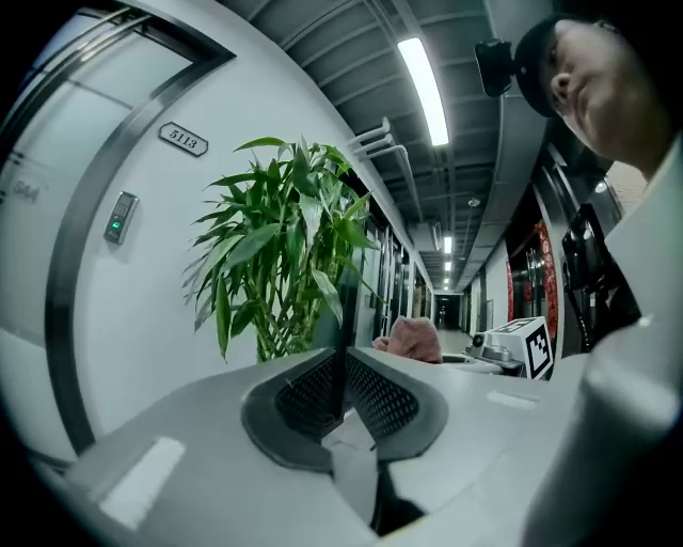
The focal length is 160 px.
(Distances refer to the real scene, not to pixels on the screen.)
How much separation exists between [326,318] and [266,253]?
1.129 m

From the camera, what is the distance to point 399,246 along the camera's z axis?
292.4cm

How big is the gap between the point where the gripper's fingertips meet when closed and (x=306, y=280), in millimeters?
321

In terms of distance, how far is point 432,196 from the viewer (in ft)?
8.065

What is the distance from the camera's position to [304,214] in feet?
0.912

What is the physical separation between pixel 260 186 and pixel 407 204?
2950 mm

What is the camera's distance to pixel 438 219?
303.5 cm

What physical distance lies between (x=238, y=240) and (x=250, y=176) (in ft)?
0.758

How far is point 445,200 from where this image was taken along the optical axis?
246.7 centimetres

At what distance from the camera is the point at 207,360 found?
54.1cm

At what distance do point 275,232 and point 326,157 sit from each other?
1.004 feet

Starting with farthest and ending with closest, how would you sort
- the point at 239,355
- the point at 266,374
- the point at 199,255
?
1. the point at 239,355
2. the point at 199,255
3. the point at 266,374

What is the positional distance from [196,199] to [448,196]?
318.8 centimetres

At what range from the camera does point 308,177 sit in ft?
1.167

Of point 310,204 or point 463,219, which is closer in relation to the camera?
point 310,204

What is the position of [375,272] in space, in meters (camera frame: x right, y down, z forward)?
(0.480, 0.031, 2.200)

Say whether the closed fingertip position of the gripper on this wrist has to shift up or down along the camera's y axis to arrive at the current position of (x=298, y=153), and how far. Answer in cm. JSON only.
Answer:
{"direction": "up", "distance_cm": 36.5}

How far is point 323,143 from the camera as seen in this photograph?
1212 mm

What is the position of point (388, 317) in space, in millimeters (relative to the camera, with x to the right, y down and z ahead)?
(797, 775, 2529)

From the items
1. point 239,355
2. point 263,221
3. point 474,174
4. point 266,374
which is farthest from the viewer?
point 474,174

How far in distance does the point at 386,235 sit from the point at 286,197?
2187 millimetres

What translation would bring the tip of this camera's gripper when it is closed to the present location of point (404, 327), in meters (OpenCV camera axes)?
(0.053, 0.001, 0.032)

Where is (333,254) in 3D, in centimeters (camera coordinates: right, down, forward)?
(-2.2, -4.9, 49.4)

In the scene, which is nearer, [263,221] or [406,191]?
[263,221]

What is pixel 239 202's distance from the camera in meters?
0.431

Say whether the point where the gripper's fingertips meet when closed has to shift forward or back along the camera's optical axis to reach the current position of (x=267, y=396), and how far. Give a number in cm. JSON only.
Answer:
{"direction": "back", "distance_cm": 5.8}

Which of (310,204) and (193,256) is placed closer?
(310,204)
